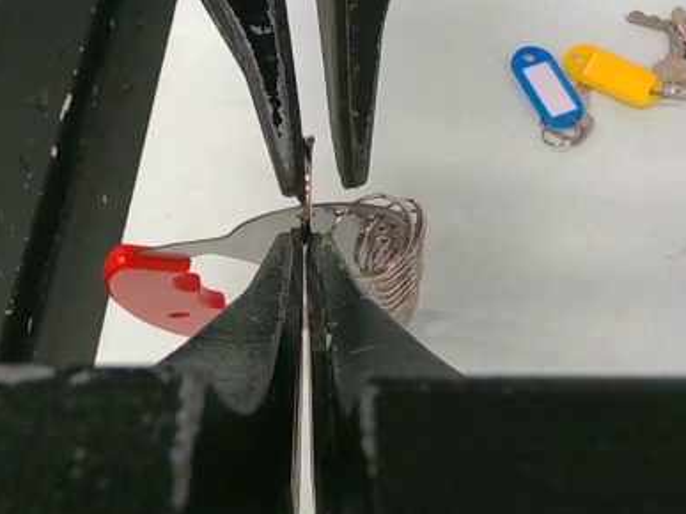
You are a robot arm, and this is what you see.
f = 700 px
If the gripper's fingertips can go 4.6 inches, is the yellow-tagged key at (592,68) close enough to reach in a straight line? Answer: no
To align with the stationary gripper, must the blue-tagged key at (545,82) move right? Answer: no
